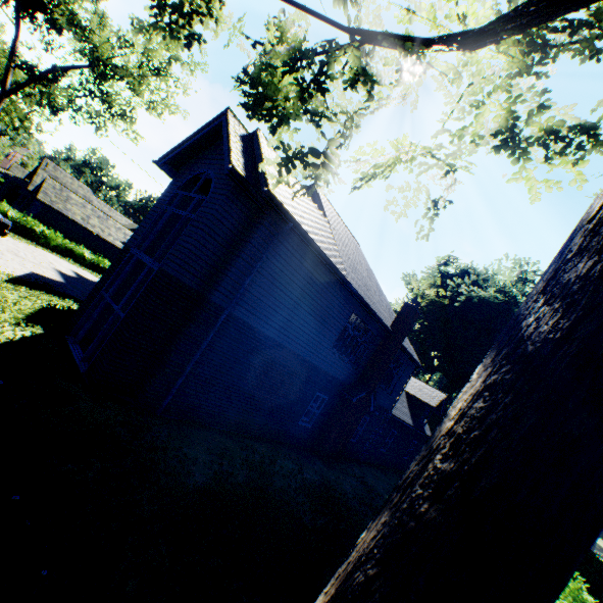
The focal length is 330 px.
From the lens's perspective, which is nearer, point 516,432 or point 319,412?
point 516,432

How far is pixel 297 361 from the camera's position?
12690 millimetres

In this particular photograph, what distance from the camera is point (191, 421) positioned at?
10.2 meters

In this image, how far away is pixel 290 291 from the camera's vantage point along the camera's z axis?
1123cm

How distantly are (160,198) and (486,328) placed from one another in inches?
1798

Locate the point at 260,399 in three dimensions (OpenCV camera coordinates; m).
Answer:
(-1.50, 3.64, 11.99)

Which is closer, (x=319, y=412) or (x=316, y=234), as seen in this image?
(x=316, y=234)

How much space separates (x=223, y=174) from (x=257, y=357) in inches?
233

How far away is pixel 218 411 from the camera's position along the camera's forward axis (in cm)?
1082

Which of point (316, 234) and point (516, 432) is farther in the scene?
point (316, 234)

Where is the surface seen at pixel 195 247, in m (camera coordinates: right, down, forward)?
(-2.92, -1.47, 9.07)

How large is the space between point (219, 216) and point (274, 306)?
338cm

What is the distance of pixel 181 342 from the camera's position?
9.16 m

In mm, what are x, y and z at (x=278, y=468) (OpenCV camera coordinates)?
(-760, 5483, 10522)

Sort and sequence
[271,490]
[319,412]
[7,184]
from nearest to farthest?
[271,490] < [319,412] < [7,184]

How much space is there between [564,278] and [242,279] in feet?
30.1

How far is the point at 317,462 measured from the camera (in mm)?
13840

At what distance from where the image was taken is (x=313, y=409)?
1450 cm

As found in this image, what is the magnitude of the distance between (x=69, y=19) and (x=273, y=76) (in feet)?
101

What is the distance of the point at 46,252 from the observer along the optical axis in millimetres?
22445

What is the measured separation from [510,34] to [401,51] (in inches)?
41.0

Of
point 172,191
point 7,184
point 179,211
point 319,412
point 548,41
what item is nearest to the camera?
point 548,41

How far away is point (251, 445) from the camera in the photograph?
1095 centimetres
